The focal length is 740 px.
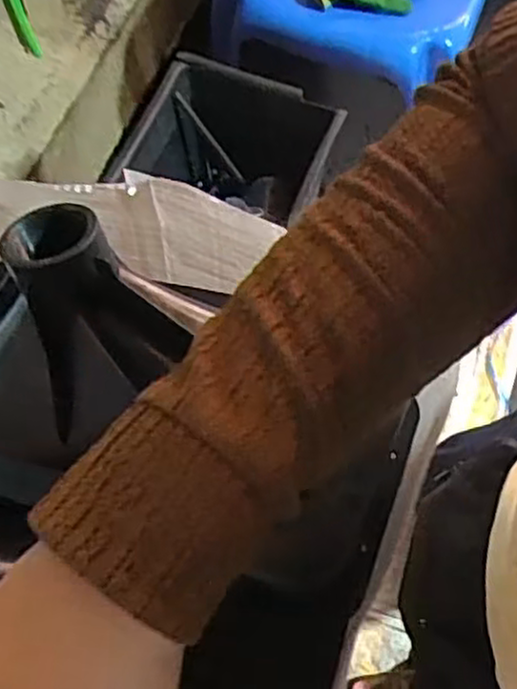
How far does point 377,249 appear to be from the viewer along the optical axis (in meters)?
0.244

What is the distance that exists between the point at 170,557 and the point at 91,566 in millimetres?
22

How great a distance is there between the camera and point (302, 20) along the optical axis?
118.2 cm

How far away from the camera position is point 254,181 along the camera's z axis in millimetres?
1096

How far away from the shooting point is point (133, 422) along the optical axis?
226mm

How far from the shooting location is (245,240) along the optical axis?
42.7cm

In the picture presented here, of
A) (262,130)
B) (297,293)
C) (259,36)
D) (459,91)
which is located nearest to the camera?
(297,293)

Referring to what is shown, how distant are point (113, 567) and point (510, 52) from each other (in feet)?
0.683

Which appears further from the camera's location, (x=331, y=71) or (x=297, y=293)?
(x=331, y=71)

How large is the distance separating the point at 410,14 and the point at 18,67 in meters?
0.641

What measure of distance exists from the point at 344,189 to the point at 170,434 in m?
0.108

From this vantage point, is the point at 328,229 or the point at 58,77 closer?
the point at 328,229

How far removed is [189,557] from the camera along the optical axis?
0.667 ft

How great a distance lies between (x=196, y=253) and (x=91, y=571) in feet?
0.930

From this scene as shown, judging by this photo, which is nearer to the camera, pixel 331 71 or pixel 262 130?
pixel 262 130

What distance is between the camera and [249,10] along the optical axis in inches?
46.86

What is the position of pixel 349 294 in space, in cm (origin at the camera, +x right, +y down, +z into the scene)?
(2.9, -1.6, 23.8)

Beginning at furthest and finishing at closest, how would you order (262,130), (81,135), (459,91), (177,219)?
1. (81,135)
2. (262,130)
3. (177,219)
4. (459,91)

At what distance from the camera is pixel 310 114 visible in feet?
3.257

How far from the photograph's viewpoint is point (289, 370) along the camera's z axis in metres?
0.226

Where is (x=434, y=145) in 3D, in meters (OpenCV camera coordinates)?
(0.060, -0.068, 0.256)

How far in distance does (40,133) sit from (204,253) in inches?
37.02

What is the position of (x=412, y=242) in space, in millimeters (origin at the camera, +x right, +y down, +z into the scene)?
(51, -34, 245)
